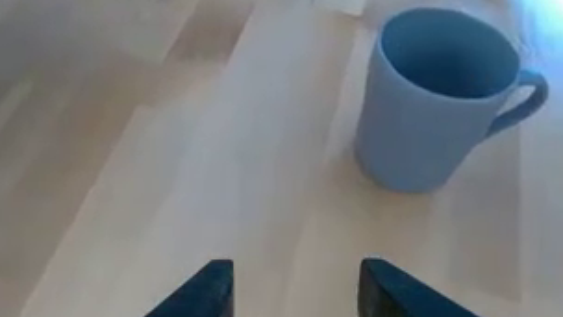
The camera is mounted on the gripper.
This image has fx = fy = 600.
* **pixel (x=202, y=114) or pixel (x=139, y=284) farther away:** Pixel (x=202, y=114)
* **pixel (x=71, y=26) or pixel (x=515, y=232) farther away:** Pixel (x=71, y=26)
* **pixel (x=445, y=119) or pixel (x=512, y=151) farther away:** Pixel (x=512, y=151)
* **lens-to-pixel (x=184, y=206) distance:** 39.3 centimetres
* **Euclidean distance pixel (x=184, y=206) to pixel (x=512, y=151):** 25.3 centimetres
